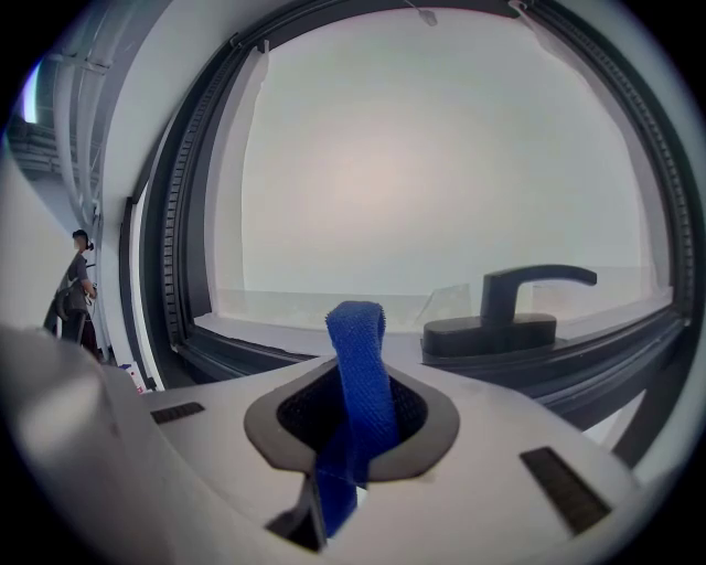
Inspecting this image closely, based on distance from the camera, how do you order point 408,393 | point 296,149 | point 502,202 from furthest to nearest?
point 296,149 > point 502,202 > point 408,393

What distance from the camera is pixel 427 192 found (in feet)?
0.47

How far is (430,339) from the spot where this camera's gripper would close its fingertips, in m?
0.07

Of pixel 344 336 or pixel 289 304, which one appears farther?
pixel 289 304

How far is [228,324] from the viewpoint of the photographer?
200mm

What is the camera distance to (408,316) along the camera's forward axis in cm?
15.4

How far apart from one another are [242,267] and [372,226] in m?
0.20

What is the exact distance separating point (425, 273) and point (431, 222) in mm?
48

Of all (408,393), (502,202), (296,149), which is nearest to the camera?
(408,393)

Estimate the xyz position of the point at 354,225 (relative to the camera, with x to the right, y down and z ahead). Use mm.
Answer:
(-1, -54, 166)

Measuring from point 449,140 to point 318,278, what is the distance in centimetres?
20.6

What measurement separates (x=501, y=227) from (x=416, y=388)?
158 mm

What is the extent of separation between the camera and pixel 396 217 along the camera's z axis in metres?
0.15

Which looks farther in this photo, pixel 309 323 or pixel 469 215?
pixel 309 323

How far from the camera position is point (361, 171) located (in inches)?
6.29

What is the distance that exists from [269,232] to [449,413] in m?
0.24

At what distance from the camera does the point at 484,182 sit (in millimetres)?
124

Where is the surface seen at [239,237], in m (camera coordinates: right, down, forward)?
(-0.173, -0.060, 0.215)

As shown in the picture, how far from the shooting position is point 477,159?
0.404 feet

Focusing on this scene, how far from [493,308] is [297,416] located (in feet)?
0.47

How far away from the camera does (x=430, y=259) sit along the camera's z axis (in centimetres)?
14.6

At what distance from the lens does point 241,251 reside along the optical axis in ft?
0.71

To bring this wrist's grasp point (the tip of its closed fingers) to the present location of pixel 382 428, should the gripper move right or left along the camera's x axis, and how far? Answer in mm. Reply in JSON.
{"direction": "right", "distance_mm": 19}

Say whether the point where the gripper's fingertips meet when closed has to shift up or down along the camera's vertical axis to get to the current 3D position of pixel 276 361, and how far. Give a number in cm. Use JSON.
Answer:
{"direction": "down", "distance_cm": 2.0}

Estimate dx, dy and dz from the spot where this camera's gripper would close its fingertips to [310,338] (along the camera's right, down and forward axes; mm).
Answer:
(-39, 9, 55)

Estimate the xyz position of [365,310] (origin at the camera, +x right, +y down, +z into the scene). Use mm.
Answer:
(5, 17, 86)

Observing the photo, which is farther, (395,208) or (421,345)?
(395,208)
